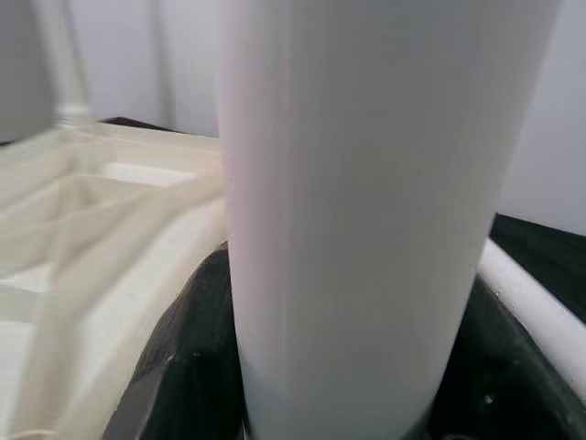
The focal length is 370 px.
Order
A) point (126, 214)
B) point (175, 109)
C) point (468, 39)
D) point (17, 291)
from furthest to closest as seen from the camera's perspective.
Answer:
point (175, 109), point (126, 214), point (17, 291), point (468, 39)

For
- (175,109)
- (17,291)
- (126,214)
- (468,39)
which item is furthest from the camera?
(175,109)

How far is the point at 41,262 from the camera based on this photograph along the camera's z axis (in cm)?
29.5

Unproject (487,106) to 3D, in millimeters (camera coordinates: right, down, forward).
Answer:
(27, -15, 49)

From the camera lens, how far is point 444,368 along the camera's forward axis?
0.060 m

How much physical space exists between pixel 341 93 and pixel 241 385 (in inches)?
1.93

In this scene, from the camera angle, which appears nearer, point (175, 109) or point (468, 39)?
point (468, 39)

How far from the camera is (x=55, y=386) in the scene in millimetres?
203

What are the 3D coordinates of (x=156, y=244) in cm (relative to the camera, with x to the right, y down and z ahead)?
(-12.0, 2.6, 33.1)

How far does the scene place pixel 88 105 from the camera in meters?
0.512

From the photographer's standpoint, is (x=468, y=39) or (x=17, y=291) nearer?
(x=468, y=39)

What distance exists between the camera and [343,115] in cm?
4.8

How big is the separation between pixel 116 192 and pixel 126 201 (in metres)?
0.017

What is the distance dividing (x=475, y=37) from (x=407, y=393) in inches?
2.00

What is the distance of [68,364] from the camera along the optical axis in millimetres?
216

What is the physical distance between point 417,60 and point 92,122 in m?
0.565

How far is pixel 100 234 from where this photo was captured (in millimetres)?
321

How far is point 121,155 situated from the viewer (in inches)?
19.28

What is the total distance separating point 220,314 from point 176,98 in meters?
0.581

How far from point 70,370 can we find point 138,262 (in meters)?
0.107

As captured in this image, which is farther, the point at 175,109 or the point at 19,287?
the point at 175,109

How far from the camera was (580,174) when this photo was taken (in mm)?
346

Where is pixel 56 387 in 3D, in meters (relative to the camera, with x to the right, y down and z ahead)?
(-0.128, 0.095, 0.203)
